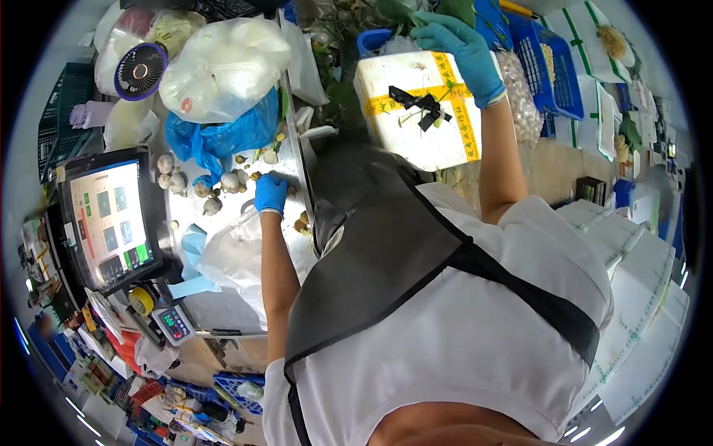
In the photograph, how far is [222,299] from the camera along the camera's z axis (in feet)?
2.442

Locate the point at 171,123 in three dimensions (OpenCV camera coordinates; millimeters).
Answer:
(-494, -267, 435)

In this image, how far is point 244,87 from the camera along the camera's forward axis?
358 mm

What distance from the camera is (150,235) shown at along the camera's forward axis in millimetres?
545

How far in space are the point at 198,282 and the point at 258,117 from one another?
0.582 meters

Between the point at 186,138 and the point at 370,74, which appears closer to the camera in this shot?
the point at 186,138

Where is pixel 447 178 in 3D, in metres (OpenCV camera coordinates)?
(0.667, -0.296, 1.478)

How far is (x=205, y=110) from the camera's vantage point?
38.9 cm

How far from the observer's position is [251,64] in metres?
0.340

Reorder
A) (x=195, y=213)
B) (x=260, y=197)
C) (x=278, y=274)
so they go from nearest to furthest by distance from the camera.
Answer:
(x=278, y=274) < (x=260, y=197) < (x=195, y=213)

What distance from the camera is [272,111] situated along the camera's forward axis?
48.7 centimetres

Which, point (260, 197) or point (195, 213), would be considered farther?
point (195, 213)

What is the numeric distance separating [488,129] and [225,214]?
0.693 m

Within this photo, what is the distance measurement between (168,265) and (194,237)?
0.190m

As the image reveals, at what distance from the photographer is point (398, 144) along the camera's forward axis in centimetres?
73.1

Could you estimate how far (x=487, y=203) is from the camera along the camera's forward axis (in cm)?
35.6

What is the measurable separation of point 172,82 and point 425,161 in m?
0.799

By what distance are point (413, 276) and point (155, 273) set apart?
85.8 cm

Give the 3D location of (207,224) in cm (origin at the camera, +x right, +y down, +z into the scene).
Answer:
(-46.9, 1.2, 63.7)

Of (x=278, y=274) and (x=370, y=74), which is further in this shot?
(x=370, y=74)

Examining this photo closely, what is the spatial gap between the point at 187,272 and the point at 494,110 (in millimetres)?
942

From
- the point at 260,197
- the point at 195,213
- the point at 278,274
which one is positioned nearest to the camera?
the point at 278,274

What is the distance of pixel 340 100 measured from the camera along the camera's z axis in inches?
43.48
